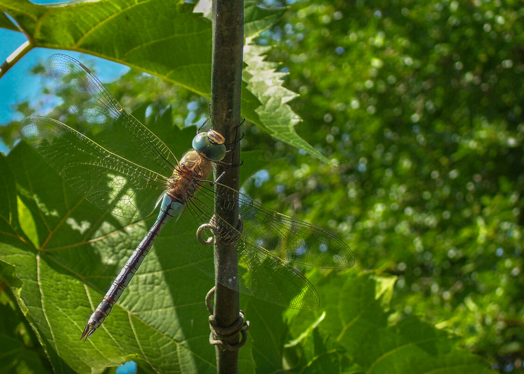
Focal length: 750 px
Q1. Width of the dragonfly greater than 5 inches? Write 1 for yes and 0 for no.
A1. 0

